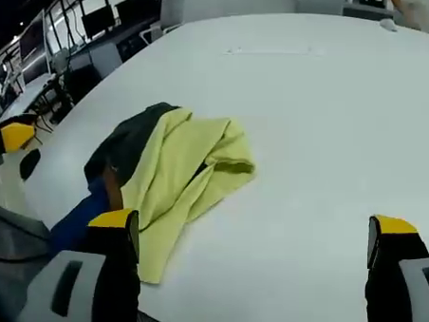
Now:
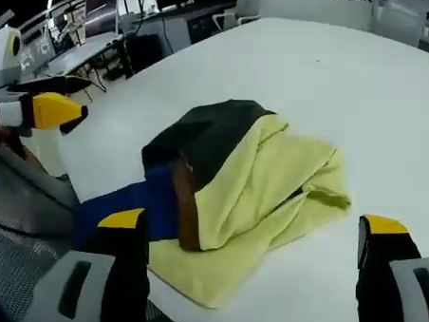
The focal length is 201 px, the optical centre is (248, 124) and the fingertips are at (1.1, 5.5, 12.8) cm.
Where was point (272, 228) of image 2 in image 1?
[187, 203]
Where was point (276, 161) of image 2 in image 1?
[179, 146]
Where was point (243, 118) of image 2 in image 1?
[151, 118]
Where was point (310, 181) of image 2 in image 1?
[212, 155]
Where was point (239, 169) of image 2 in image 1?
[149, 159]
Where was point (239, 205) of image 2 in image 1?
[153, 188]
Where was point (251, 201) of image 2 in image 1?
[163, 183]
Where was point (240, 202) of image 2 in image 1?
[154, 186]
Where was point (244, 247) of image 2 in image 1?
[165, 224]
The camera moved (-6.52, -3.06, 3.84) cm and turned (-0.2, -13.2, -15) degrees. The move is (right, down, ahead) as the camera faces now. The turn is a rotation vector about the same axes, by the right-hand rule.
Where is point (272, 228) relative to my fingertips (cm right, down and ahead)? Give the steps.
Match in image 1: (187, 203)
Lens distortion: too large to triangulate
Depth by eye ~ 18.0 cm
Right of the camera ~ 2.4 cm
Down from the camera ~ 10.3 cm
From the fingertips = (right, down, depth) - fingertips = (2.4, 10.3, 18.0) - (1.1, 5.5, 12.8) = (1.3, 4.8, 5.2) cm
Between the fingers? no
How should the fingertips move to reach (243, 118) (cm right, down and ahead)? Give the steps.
Match in image 1: (151, 118)
Lens distortion: too large to triangulate
Depth by eye ~ 26.5 cm
Right of the camera = (x - centre x) * depth / focal length = (243 - 248) * 26.5 / 201 = -0.7 cm
Down from the camera = (y - centre y) * depth / focal length = (118 - 124) * 26.5 / 201 = -0.8 cm
From the fingertips = (right, down, depth) - fingertips = (-0.7, -0.8, 26.5) - (1.1, 5.5, 12.8) = (-1.8, -6.3, 13.7) cm
Between the fingers? no
